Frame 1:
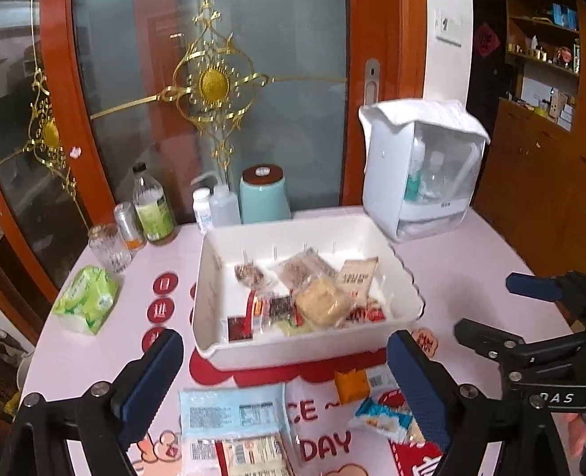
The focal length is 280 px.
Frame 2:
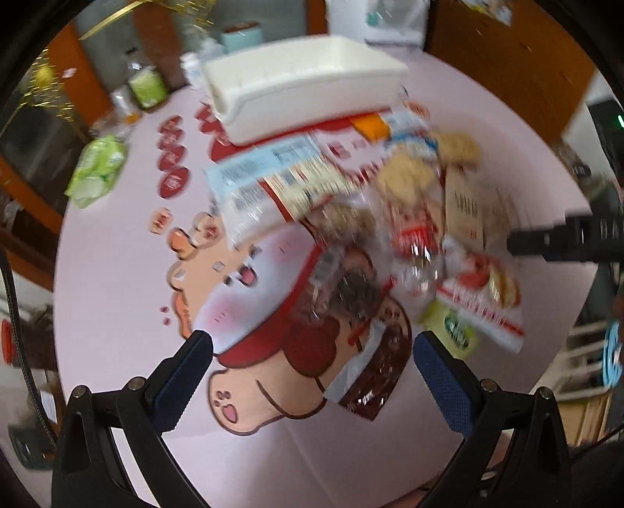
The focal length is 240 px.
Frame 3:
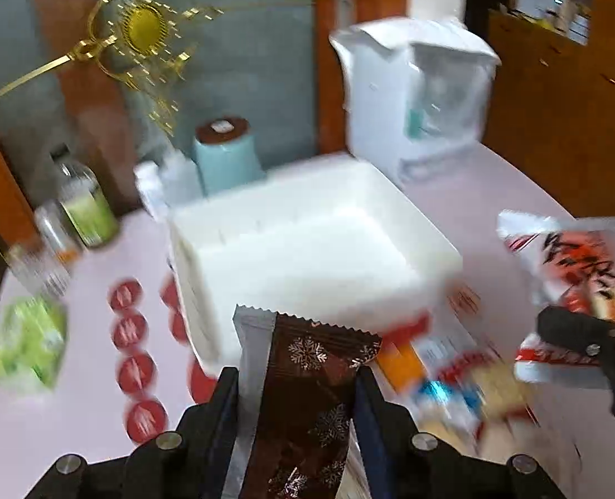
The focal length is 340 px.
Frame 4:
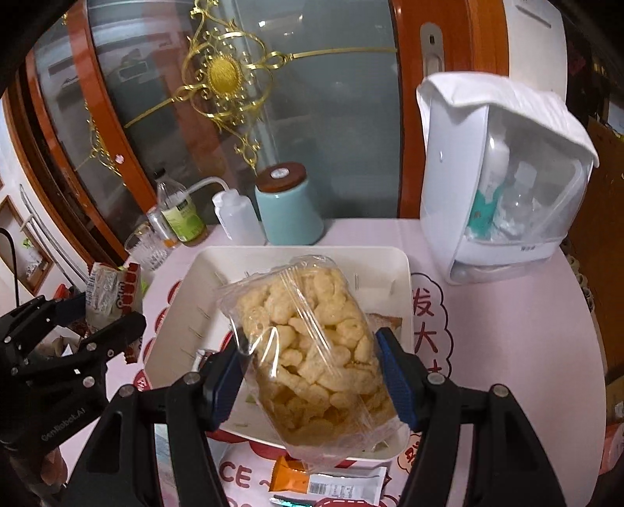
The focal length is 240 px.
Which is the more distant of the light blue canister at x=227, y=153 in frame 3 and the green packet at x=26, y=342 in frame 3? light blue canister
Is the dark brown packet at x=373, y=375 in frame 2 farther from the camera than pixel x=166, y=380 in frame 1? Yes.
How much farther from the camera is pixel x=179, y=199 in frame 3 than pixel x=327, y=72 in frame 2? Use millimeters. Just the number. 277
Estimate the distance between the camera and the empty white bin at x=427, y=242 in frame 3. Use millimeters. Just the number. 425
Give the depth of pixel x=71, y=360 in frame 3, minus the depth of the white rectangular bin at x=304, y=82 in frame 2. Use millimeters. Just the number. 131
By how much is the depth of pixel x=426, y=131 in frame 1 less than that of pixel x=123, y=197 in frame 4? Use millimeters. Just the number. 123
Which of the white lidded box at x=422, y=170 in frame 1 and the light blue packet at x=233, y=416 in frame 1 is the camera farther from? white lidded box
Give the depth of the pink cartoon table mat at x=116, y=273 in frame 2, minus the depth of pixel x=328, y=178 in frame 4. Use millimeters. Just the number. -223
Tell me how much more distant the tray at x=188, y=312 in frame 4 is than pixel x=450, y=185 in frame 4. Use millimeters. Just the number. 83
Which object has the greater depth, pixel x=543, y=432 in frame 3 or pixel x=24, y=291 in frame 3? pixel x=24, y=291 in frame 3
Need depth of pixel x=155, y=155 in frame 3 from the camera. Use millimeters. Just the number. 578
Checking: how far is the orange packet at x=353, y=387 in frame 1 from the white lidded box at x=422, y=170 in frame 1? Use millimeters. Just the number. 438
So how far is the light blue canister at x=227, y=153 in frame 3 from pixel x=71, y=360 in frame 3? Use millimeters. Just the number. 386
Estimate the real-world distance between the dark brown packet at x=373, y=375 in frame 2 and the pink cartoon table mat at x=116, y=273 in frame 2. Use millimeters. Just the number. 321
